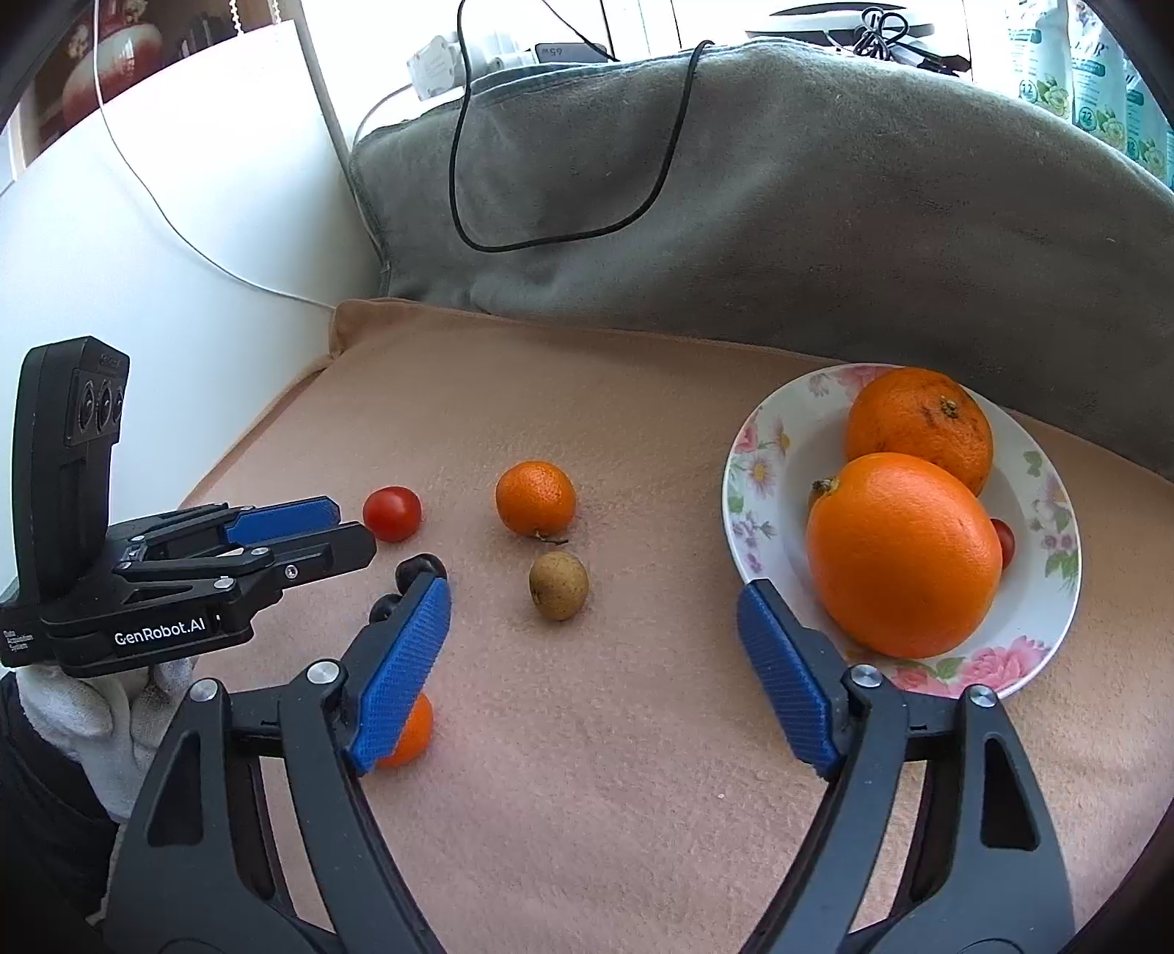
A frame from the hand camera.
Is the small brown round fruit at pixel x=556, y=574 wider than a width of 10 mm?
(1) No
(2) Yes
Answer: 2
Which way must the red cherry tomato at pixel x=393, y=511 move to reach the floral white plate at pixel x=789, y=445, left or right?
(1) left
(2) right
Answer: 2
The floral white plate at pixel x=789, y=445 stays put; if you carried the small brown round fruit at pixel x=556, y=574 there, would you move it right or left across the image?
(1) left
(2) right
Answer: 2
